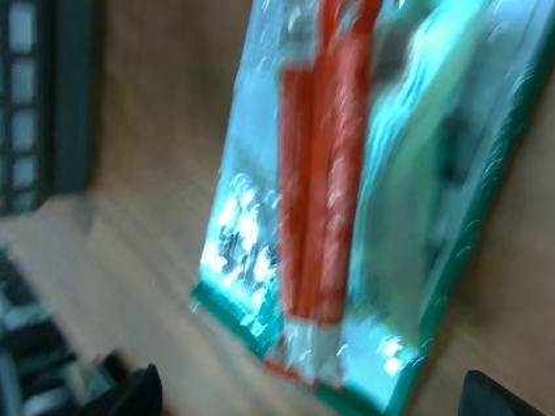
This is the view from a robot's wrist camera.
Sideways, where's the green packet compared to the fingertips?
right by 6.8 centimeters
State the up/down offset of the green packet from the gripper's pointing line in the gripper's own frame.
up by 7.6 centimeters
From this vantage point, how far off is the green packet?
about 13.2 centimeters
